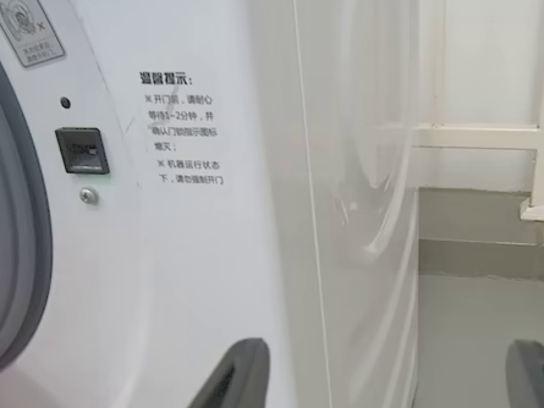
Operator: Is the surface at (249,121) or the surface at (249,404) the nearer one? Reply in plain English.
Robot: The surface at (249,404), it seems.
Operator: Estimate depth: the surface at (126,44). A rough figure will do. Reply in plain English.
Robot: Approximately 25 cm.
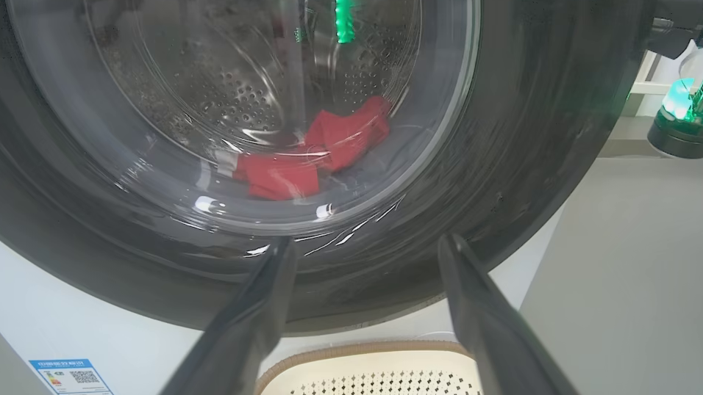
Operator: Is the surface at (334,117) or the surface at (570,283) the nearer one? Reply in plain English.
Robot: The surface at (334,117), it seems.
Operator: Estimate depth: the surface at (439,323). A rough figure will do. Reply in plain English.
Robot: Approximately 45 cm.
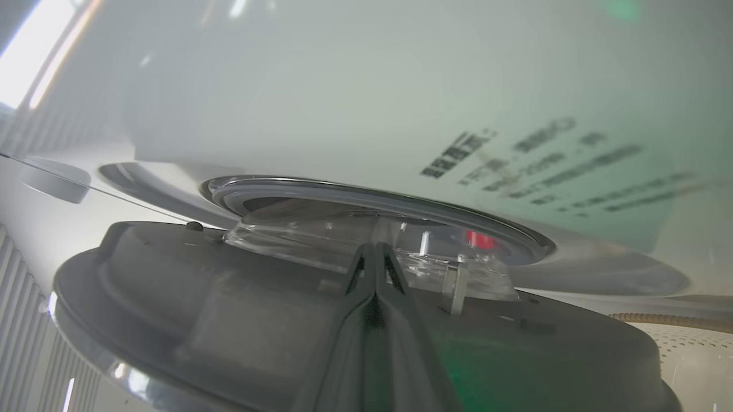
Operator: Estimate depth: the surface at (670,341). A rough figure will do. Reply in plain English.
Robot: Approximately 31 cm.
